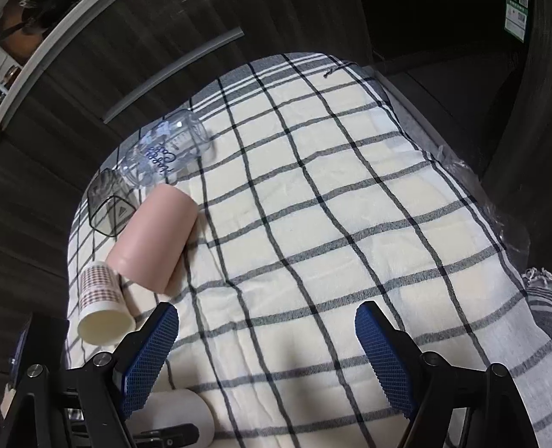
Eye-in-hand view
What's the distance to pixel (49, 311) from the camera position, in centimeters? 64.1 cm from the camera.
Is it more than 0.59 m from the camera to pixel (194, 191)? Nope.
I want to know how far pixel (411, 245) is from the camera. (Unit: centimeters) Approximately 20.4 cm.
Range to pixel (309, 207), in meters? 0.256 m, roughly.
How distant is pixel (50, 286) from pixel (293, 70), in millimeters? I get 1034 mm.
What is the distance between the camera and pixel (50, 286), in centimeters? It's 69.0 cm away.
